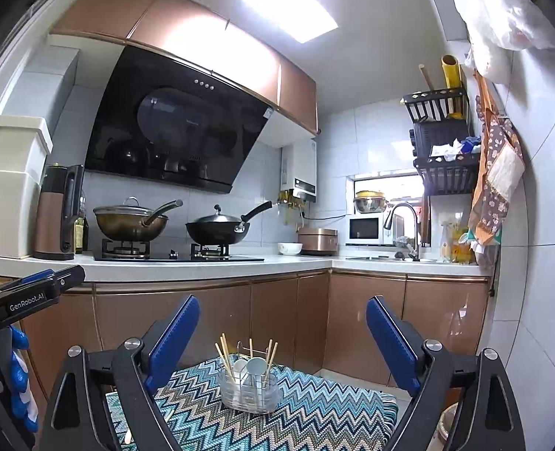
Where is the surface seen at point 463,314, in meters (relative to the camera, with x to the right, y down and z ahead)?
(0.876, 0.411, 0.739)

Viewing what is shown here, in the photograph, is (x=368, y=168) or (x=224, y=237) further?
(x=368, y=168)

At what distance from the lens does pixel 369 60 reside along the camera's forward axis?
3.955 ft

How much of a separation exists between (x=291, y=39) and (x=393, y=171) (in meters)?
1.233

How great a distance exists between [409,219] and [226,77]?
147.3 cm

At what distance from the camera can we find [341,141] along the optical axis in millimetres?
1931

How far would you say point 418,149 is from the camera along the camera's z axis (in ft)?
3.438

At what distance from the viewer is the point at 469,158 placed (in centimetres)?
75.2

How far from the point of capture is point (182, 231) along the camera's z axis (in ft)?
3.989

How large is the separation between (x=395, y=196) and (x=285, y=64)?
1.266 meters

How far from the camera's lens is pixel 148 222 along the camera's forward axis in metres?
0.700

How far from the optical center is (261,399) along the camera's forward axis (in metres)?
0.410

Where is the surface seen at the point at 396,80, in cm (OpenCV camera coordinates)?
(92.0, -115.8, 134.9)

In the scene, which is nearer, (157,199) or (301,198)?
(157,199)

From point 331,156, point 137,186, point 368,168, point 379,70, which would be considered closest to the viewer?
point 137,186

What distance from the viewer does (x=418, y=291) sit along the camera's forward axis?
92.6cm

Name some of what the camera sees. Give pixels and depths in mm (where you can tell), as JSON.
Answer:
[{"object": "cup", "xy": [255, 368], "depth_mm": 457}, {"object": "microwave", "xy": [364, 230], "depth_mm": 1690}, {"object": "sink tap", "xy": [418, 233], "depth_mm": 1314}, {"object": "mat run brown cabinet doors", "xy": [278, 315], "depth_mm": 947}, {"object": "clear wire utensil holder", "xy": [249, 392]}, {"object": "zigzag mat", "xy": [314, 419], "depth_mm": 387}]

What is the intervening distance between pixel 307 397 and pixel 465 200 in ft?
5.088
